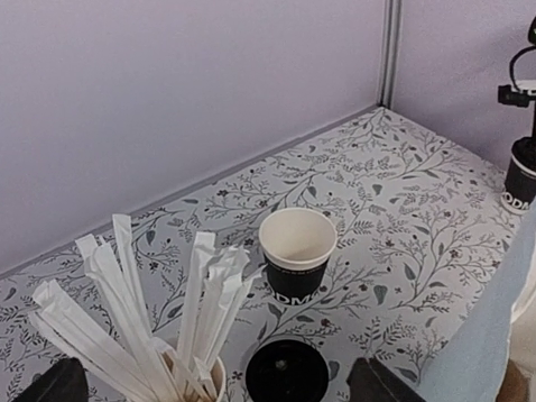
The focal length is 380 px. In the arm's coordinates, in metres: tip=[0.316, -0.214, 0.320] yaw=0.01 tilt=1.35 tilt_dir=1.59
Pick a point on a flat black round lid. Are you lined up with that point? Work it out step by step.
Flat black round lid: pixel (287, 377)
Spot straight below the gripper: below the picture
Gap right in the picture ≈ 0.055 m
Gap up in the picture ≈ 0.131 m
Picture right, in the arm's axes = (cos(yaw), sin(yaw)) = (cos(0.01), sin(0.01)) = (1.000, 0.010)
Picture up, in the arm's axes = (-sin(yaw), cos(yaw)) = (-0.010, 1.000)
Move = gap right * picture right + gap up * picture up = 0.055 * (1.000, 0.010) + 0.131 * (-0.010, 1.000) = (0.054, 0.132) m
New position = tip + move = (0.316, -0.214) + (0.054, 0.132) = (0.370, -0.082) m
Distance to move = sqrt(0.054^2 + 0.132^2) = 0.143 m
Lined up (within 0.02 m)? 0.143 >= 0.02, so no
